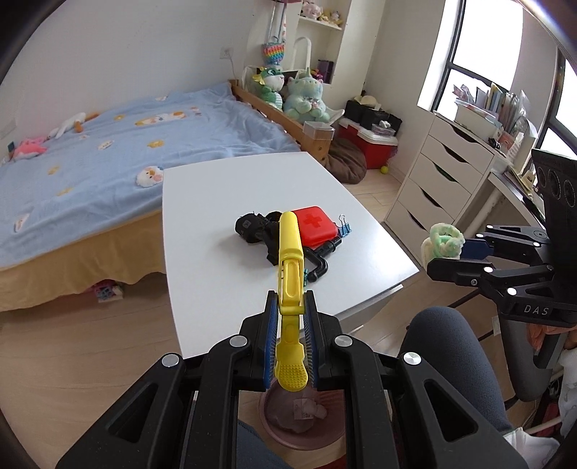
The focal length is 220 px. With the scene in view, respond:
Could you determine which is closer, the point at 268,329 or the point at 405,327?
the point at 268,329

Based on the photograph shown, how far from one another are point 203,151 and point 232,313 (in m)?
0.493

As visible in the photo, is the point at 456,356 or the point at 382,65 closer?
the point at 456,356

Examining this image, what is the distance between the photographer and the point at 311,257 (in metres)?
0.284

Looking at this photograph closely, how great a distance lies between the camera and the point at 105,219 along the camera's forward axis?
39.6 cm

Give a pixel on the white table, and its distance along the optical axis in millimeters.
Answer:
(216, 188), 368 millimeters

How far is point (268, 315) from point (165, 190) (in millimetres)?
356

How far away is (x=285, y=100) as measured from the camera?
118.7 centimetres

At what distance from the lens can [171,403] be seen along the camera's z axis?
4.8 cm

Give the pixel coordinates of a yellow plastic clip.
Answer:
[289, 267]

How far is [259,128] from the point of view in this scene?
0.676 m

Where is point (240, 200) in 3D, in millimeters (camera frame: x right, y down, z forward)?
(-83, -72, 353)

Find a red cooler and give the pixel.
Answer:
(371,141)

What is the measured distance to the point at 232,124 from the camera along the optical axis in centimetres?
77.9

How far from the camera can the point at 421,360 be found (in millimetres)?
62

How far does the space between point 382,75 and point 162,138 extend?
1713 millimetres

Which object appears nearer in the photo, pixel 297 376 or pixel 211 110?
pixel 297 376

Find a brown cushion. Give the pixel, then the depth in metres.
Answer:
(346,159), 1.423 metres

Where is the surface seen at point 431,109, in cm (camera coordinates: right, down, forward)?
(112.2, -108.3, 126.2)

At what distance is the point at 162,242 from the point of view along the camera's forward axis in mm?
519

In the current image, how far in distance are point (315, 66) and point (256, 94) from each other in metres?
0.665
